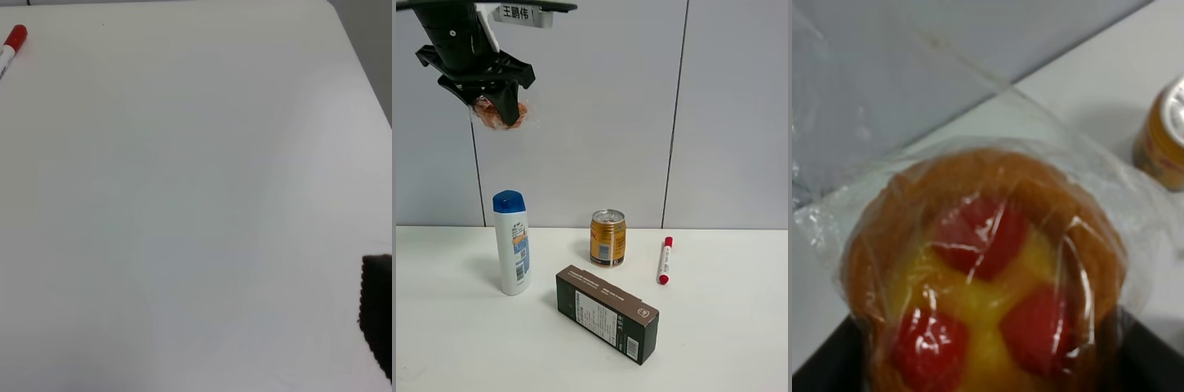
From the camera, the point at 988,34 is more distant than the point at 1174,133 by 5.6 cm.
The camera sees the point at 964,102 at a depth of 41.7 cm.
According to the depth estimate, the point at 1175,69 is 41.0 cm from the camera.
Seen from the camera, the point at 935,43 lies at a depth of 33.6 cm.
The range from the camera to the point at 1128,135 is 39.8 cm.
